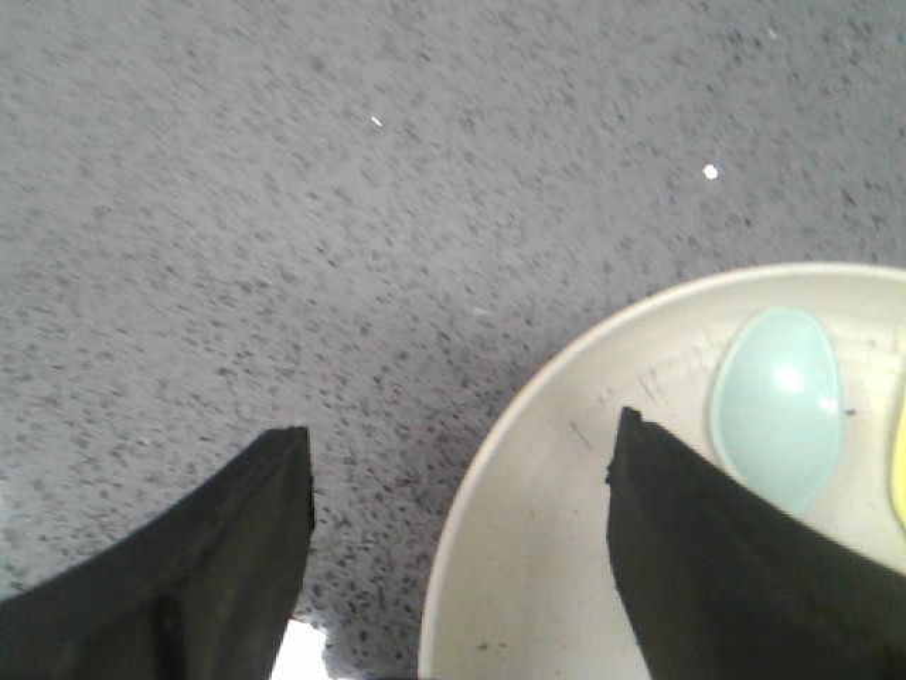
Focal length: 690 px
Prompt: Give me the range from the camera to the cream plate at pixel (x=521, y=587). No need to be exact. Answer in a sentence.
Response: The distance between the camera and the cream plate at pixel (x=521, y=587) comes out to 186 mm.

